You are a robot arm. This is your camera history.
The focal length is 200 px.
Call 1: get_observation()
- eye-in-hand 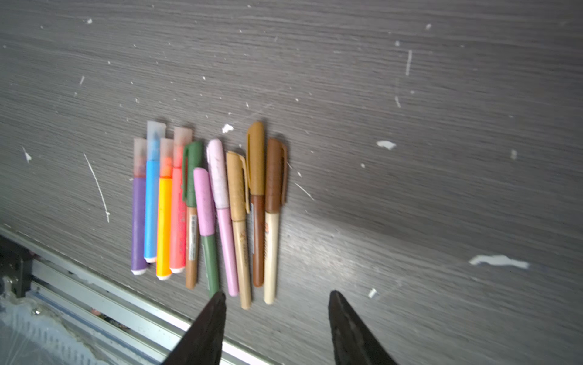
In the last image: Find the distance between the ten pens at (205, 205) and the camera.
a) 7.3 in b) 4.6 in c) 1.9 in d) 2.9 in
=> a) 7.3 in
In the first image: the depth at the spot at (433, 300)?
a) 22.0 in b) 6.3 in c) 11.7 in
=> b) 6.3 in
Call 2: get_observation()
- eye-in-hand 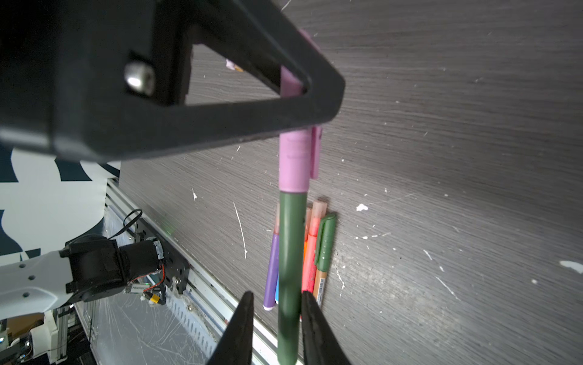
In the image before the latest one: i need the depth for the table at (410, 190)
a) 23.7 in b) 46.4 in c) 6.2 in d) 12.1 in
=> c) 6.2 in
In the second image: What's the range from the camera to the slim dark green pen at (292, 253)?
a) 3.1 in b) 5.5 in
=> a) 3.1 in
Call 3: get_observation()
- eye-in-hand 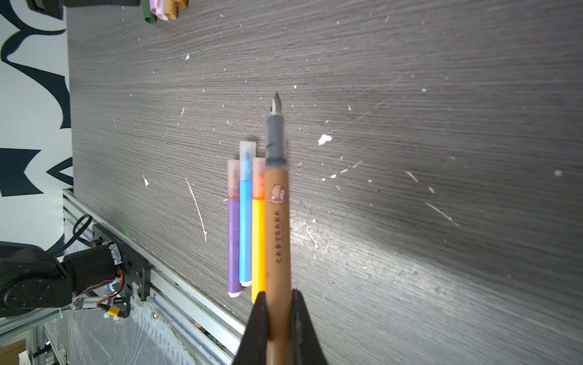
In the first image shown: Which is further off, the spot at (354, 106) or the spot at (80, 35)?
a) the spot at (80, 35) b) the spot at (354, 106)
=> a) the spot at (80, 35)
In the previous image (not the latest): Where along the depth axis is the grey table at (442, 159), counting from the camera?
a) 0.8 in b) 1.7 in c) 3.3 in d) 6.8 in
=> d) 6.8 in
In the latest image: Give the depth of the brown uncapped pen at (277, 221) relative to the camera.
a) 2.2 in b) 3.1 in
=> b) 3.1 in
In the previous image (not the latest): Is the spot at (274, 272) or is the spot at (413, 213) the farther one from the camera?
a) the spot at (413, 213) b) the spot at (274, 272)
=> b) the spot at (274, 272)
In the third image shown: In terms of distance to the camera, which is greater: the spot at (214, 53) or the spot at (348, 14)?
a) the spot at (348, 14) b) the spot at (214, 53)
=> b) the spot at (214, 53)
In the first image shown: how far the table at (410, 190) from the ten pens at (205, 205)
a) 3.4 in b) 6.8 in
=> b) 6.8 in
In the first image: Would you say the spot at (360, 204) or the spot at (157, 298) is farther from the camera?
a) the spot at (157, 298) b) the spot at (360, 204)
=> a) the spot at (157, 298)
